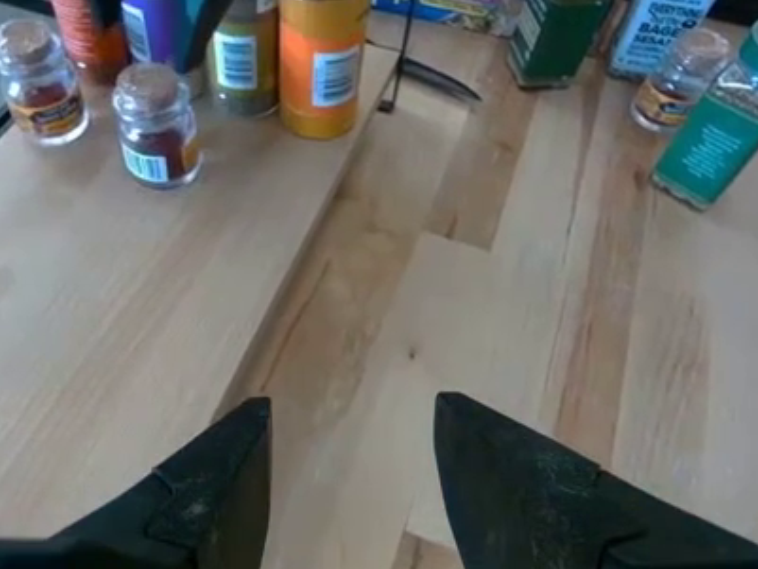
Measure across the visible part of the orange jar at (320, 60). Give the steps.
Actual size: about 4.2 cm
Opposite edges: (280, 60), (360, 60)
Size in the image = 360 - 280 = 80 px
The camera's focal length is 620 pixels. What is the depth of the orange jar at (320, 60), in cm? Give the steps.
Depth = focal length * actual size / size in the image = 620 * 4.2 / 80 = 32.5 cm
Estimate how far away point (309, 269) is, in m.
0.370
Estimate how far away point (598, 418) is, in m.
0.321
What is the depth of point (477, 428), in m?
0.087
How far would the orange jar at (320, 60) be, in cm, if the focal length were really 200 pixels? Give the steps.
Depth = focal length * actual size / size in the image = 200 * 4.2 / 80 = 10.5 cm
